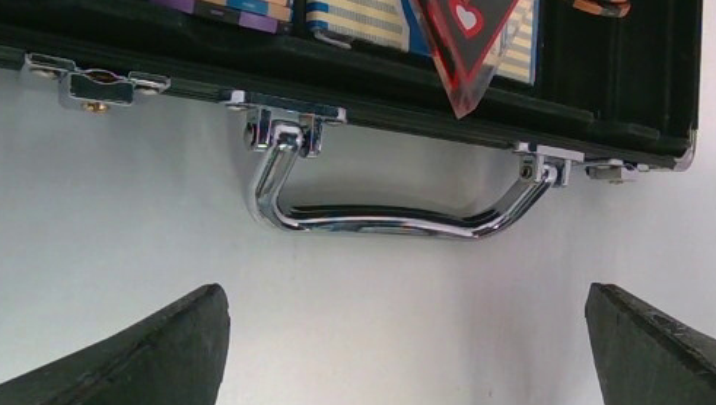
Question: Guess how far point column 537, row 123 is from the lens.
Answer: Depth: 21.2cm.

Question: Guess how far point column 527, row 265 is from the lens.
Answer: Depth: 26.3cm.

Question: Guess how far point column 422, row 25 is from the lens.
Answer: Depth: 18.6cm.

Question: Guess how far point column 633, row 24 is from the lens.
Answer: Depth: 26.9cm.

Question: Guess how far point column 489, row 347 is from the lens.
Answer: Depth: 25.0cm.

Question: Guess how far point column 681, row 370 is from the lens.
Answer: Depth: 9.2cm.

